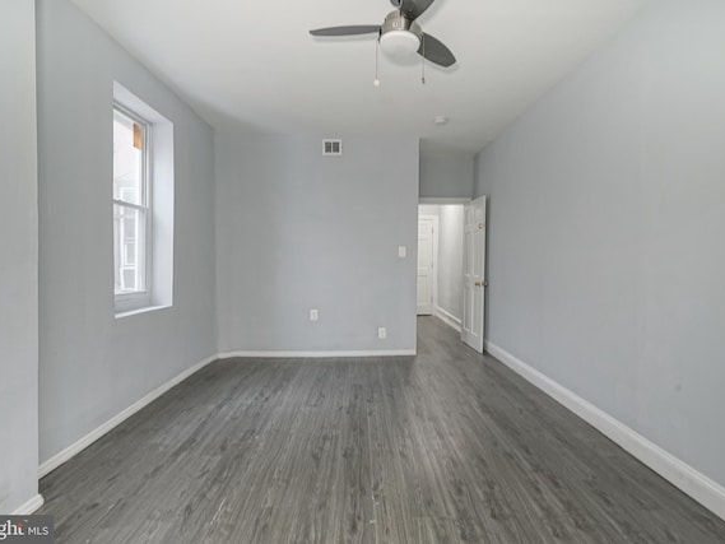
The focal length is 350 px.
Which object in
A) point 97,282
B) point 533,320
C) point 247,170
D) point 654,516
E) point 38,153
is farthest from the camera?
point 247,170

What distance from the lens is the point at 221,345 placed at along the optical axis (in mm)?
4276

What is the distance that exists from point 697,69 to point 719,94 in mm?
209

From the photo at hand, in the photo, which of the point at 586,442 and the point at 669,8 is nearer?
the point at 669,8

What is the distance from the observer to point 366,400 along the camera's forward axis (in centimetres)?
296

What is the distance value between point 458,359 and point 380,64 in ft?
10.6

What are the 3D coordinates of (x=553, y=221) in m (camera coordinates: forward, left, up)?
(3.01, -1.69, 0.45)

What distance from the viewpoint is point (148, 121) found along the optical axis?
126 inches

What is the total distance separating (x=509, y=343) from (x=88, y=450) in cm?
379

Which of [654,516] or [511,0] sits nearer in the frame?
[654,516]

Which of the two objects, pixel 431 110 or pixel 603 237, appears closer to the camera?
pixel 603 237

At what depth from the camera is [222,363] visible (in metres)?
4.06

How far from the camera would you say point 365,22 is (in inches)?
88.3

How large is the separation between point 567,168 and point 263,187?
10.6ft

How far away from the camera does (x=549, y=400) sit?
2.93 metres

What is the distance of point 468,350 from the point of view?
4.62 m

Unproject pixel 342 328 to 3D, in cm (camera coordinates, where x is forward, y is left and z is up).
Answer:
(433, 25, -70)

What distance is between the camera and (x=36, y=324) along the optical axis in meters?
1.65

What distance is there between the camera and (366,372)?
3709 mm

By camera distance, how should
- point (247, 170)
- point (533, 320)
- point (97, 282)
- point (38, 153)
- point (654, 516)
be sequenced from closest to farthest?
point (654, 516) < point (38, 153) < point (97, 282) < point (533, 320) < point (247, 170)

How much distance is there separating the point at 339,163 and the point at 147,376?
2.98m

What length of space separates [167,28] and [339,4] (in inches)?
46.9

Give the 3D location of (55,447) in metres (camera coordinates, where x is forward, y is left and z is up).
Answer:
(2.03, 1.74, -1.00)
